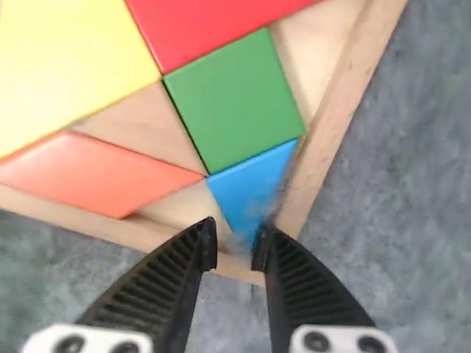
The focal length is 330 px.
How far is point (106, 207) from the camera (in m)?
0.13
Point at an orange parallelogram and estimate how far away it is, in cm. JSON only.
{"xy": [96, 173], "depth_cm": 13.0}
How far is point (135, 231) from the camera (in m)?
0.14
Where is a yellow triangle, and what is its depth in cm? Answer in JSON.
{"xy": [67, 66], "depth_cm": 11.7}
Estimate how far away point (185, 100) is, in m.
0.12
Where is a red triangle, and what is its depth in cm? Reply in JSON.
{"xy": [214, 22], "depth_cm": 11.0}
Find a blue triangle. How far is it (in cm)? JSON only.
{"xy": [246, 191], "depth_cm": 12.9}
